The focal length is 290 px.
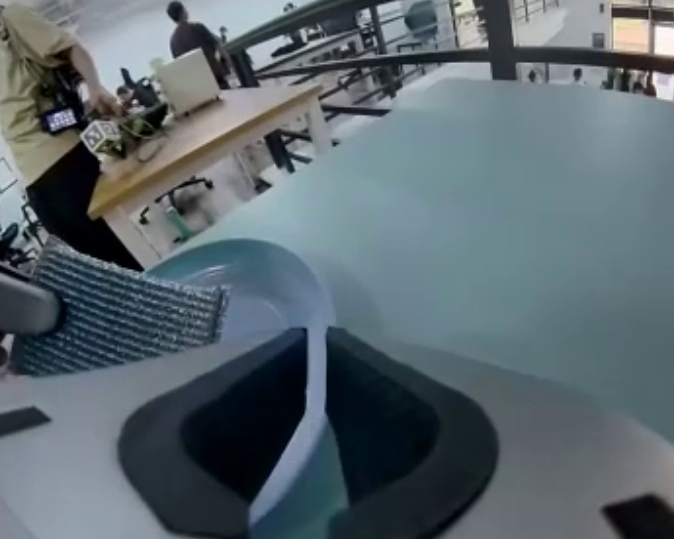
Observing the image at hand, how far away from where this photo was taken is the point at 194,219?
2.104m

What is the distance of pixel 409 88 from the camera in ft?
8.040

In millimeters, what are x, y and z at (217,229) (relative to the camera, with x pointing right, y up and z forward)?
(-156, 48, 367)

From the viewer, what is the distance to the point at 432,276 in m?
0.235

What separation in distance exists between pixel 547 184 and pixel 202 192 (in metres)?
2.659

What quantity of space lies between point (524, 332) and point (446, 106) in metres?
0.405

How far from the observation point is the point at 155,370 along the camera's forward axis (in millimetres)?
73

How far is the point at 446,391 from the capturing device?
6.8 cm

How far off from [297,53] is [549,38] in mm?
4187

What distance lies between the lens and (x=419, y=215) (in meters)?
0.283

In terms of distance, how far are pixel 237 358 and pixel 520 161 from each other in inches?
13.37

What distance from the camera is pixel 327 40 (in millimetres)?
1929

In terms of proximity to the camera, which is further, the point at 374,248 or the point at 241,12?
the point at 241,12

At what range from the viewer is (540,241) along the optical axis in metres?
0.220

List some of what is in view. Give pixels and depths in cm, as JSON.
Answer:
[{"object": "scrubber", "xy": [126, 313], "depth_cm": 15.8}]

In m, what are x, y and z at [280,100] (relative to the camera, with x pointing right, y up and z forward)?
(-0.183, 0.541, 0.833)

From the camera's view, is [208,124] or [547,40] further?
[547,40]

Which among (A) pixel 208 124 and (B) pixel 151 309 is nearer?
(B) pixel 151 309
